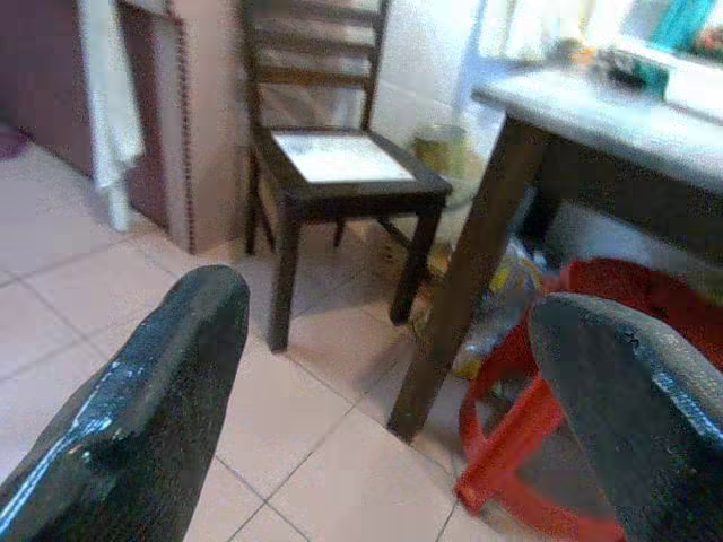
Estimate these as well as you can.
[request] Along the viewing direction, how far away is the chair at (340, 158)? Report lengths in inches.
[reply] Approx. 39.7 in
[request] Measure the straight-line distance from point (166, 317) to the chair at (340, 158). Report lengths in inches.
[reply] Approx. 38.0 in
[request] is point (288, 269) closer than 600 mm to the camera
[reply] No
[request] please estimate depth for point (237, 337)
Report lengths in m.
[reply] Approx. 0.095 m
